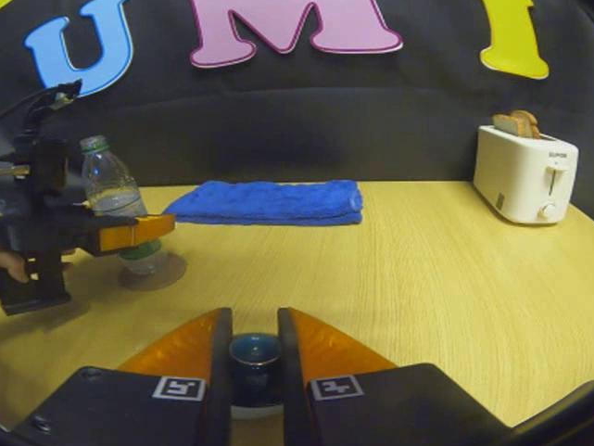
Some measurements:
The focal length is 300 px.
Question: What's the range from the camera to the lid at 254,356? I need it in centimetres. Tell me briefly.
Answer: 10.5 centimetres or so.

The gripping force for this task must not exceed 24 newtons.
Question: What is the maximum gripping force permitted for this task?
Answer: The maximum permitted gripping force is 24 newtons.

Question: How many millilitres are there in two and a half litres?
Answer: There are 2,500 millilitres in two and a half litres.

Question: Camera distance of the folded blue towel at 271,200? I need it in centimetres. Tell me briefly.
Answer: Close to 51.9 centimetres.

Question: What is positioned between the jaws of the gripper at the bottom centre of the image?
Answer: A small dark blue cup is positioned between the jaws of the gripper.

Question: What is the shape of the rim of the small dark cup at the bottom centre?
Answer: The rim of the cup is round.

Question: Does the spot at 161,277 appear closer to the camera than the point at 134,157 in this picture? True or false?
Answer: true

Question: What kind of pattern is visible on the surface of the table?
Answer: The table surface displays a light wood-grain pattern.

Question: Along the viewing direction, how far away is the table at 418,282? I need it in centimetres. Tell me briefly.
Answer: Roughly 31.1 centimetres from the viewpoint.

